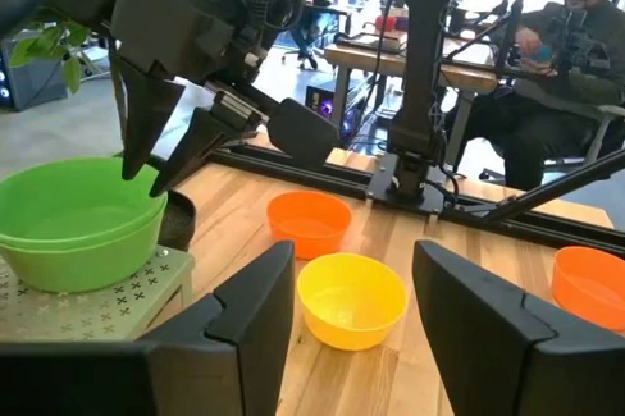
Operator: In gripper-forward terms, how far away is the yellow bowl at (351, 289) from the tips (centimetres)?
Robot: roughly 33.2 centimetres
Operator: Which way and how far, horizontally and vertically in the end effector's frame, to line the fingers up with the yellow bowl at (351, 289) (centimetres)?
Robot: right 2.7 centimetres / down 22.8 centimetres
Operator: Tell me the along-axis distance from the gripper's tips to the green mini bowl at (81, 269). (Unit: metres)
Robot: roughly 0.129 metres
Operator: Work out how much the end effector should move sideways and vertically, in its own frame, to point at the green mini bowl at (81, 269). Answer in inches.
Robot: left 6.3 inches / down 3.2 inches
